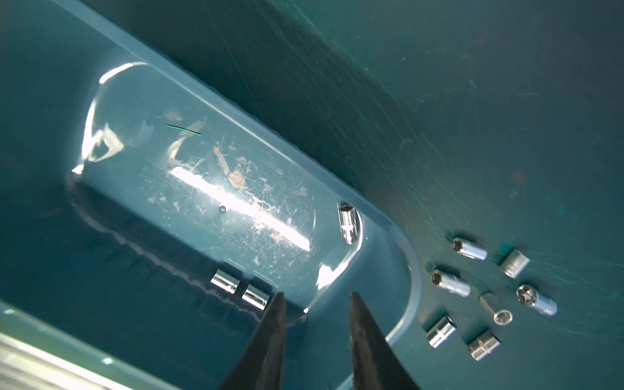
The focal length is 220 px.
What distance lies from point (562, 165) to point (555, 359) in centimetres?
18.4

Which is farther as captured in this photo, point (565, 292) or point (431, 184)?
point (565, 292)

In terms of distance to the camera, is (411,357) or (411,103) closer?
(411,103)

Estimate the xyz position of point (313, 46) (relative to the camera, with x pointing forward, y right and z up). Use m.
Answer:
(0.140, 0.002, 0.084)

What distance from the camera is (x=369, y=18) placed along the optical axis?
0.135m

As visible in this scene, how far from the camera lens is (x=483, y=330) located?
0.662 feet

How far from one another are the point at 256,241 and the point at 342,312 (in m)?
0.083

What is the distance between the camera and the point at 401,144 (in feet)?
0.511

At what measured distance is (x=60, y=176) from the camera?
0.512ft

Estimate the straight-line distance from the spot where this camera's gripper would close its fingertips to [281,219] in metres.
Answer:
0.087

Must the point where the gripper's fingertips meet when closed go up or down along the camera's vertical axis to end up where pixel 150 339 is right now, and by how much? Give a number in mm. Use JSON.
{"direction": "down", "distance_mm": 43}

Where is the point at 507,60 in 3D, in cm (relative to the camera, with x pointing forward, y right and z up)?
(13.9, 12.6, 7.7)

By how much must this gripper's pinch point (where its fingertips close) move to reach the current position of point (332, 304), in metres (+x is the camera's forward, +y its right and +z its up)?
(0.085, 0.013, -0.038)

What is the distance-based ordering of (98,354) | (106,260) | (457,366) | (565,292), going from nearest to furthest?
(98,354), (106,260), (565,292), (457,366)

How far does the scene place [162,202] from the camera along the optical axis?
0.557 feet

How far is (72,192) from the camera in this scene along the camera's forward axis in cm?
16.3

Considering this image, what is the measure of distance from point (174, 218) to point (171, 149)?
0.052m

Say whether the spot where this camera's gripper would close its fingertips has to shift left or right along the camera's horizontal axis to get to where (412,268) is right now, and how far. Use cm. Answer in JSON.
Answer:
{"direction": "right", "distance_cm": 4.5}

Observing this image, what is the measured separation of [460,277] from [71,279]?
0.949ft

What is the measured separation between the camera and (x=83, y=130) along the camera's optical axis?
0.153 metres

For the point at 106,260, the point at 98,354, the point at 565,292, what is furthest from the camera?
the point at 565,292

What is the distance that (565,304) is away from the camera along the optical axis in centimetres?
19.2

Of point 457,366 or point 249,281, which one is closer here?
point 249,281

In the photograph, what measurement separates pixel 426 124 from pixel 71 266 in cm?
25.9

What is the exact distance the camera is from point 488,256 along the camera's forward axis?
0.180 metres

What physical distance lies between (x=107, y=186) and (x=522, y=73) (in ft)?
0.991

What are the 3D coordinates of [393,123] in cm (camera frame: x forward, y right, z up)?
(15.2, 5.8, 4.2)
